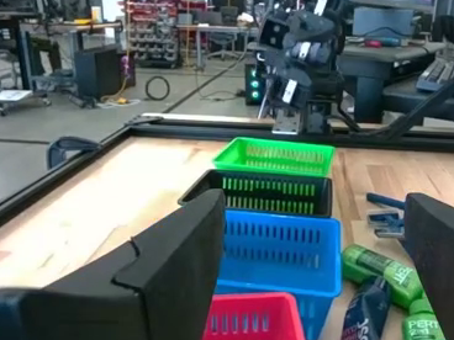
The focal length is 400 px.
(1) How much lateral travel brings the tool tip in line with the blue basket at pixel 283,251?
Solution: 0.7 cm left
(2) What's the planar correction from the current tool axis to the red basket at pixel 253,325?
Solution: 3.1 cm left, then 18.5 cm down
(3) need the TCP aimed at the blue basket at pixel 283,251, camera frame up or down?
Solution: Down
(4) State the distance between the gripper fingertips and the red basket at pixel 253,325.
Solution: 23.5 cm
